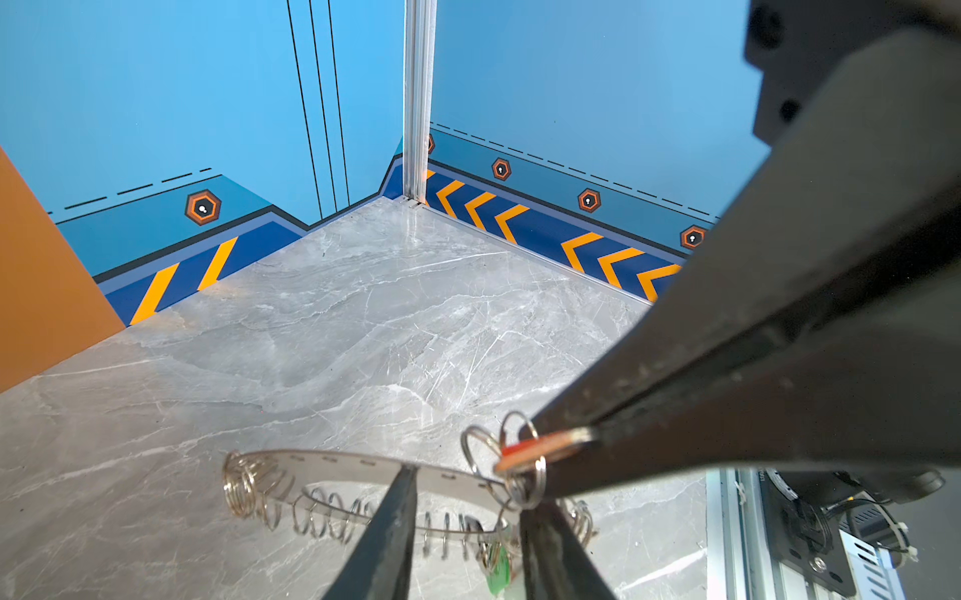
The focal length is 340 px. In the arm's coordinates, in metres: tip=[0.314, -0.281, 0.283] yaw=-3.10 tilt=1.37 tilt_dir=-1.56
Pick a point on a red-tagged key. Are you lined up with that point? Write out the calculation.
Red-tagged key: at (524, 449)
Going straight down, the gripper lands: below the image
Gap right in the image ~ 0.008 m
Gap up in the image ~ -0.007 m, ignoring height (the point only appears above the landing spot because of the viewpoint)
Image right, in the arm's axes = (cos(yaw), sin(yaw)) = (cos(-3.10), sin(-3.10)) = (-0.999, -0.042)
Image up, in the arm's axes = (-sin(yaw), cos(yaw)) = (0.042, -0.999)
Move = gap right * image right + gap up * image up = 0.008 * (-0.999, -0.042) + (-0.007) * (0.042, -0.999) = (-0.008, 0.007) m
Goal = tip + move = (0.314, -0.281) + (-0.008, 0.007) = (0.306, -0.274) m
Length of the move = sqrt((-0.008)**2 + 0.007**2) = 0.011 m
Lined up (within 0.02 m)? 0.011 < 0.02, so yes
